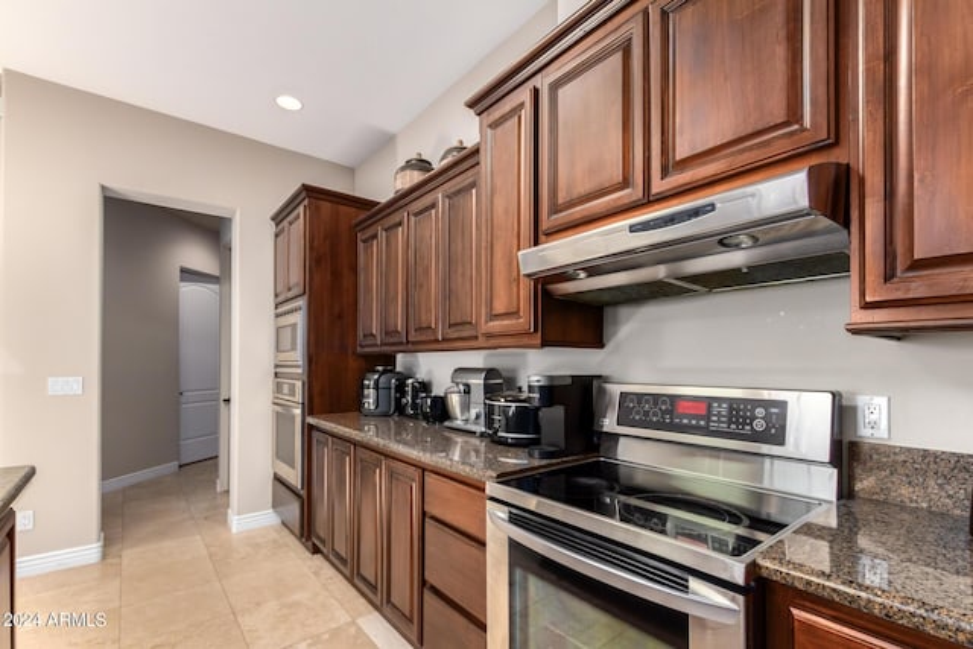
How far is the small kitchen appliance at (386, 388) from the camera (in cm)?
304.1
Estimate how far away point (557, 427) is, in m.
1.82
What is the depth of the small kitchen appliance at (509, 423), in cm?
193.8
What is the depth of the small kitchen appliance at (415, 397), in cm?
297.5
